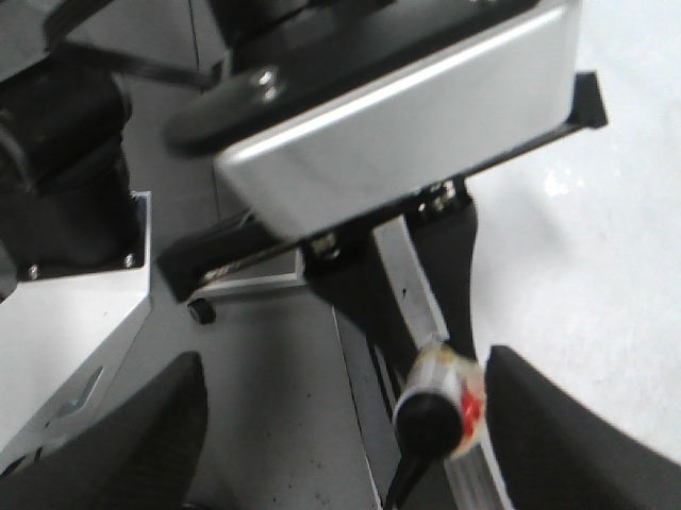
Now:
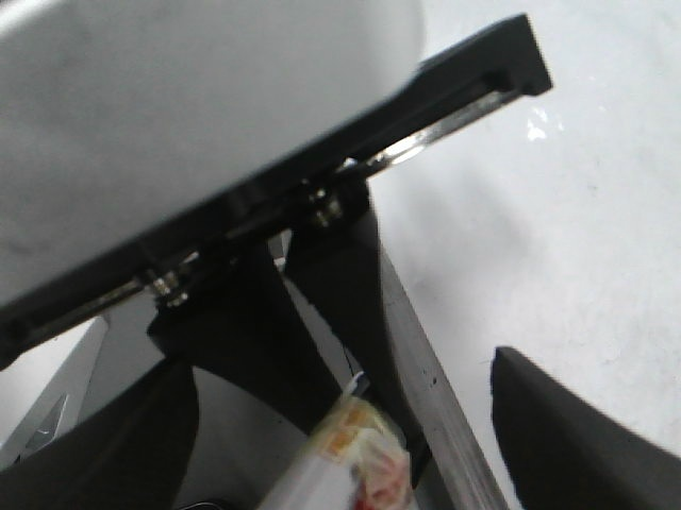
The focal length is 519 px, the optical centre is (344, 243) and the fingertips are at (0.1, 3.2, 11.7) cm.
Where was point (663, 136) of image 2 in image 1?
[664, 202]
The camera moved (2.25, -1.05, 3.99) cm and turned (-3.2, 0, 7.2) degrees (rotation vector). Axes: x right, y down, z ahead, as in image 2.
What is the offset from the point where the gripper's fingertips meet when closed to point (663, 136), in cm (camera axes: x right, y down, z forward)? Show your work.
Match in image 1: (664, 202)
Lens distortion: small
With the camera's turn undone = (664, 202) rotated by (3.2, 0, -7.2) degrees = (657, 133)
Parallax in x = 657 - 663 = -6 px, too small to triangulate
Estimated depth: about 19.2 cm
Right of the camera: about 11.6 cm
Down from the camera: about -3.9 cm
From the fingertips = (right, down, depth) - fingertips = (11.6, -3.9, 19.2) - (0.1, 3.2, 11.7) = (11.5, -7.1, 7.5) cm
Would closing now pinch that exact spot? no
